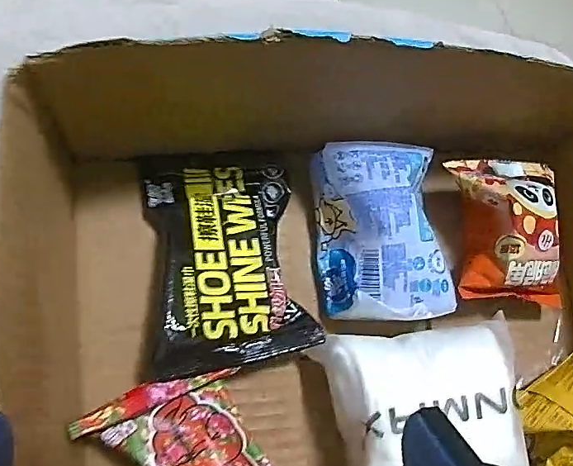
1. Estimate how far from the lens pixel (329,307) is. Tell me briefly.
Somewhere near 27.5 centimeters.
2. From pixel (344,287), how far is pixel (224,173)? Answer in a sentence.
I get 9.0 centimeters.
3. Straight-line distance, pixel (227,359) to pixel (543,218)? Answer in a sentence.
The distance is about 18.9 centimeters.
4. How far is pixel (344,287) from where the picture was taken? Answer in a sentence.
The camera is 27.0 centimeters from pixel (344,287).
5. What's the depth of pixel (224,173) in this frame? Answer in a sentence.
It's roughly 27.6 centimeters from the lens.
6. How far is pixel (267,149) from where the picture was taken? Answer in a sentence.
I'd say 28.8 centimeters.
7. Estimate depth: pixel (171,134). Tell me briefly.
Roughly 25.5 centimeters from the viewpoint.
